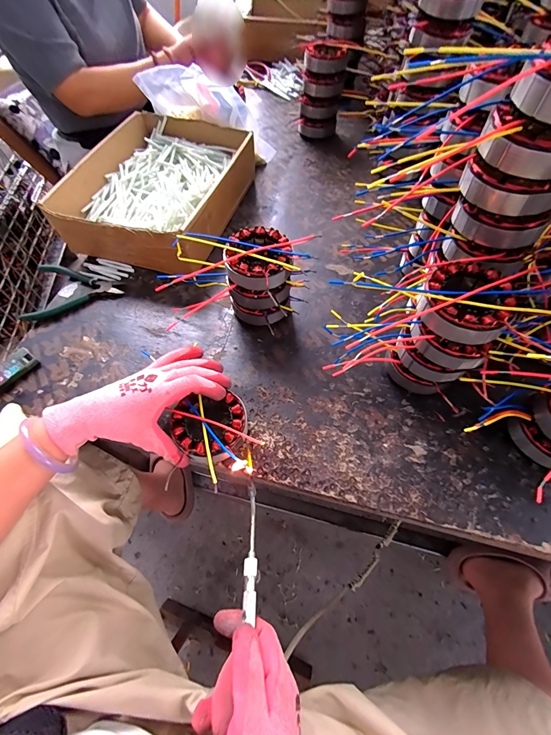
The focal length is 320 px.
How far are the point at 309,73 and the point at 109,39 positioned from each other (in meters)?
0.444

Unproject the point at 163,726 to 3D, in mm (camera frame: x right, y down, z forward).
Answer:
(-120, 385, 347)

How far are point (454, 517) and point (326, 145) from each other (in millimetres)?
775

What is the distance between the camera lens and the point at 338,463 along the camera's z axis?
1.252ft

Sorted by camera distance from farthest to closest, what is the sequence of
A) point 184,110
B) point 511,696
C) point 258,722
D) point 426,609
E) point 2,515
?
1. point 426,609
2. point 184,110
3. point 511,696
4. point 2,515
5. point 258,722

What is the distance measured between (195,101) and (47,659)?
2.847 feet

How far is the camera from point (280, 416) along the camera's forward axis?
414mm

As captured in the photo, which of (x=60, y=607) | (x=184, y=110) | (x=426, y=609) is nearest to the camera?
(x=60, y=607)

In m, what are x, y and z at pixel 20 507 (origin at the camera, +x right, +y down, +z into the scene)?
(-0.250, 0.137, 0.317)

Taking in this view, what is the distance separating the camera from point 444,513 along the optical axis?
0.352 m

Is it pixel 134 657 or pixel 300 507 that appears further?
pixel 300 507

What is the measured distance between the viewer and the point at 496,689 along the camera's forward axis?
42.4cm

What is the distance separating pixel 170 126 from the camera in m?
0.628

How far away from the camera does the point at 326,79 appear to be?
2.143ft

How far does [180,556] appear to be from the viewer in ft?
2.700

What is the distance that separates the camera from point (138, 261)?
53.6 cm

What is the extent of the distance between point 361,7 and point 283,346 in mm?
806

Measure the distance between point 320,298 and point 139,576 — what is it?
0.478m

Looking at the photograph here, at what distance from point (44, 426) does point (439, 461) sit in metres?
0.425

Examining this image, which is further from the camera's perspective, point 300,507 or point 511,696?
point 300,507

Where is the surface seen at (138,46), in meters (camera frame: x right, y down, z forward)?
(-0.327, -0.764, 0.771)

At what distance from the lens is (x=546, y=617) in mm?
731

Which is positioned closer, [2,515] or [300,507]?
[2,515]
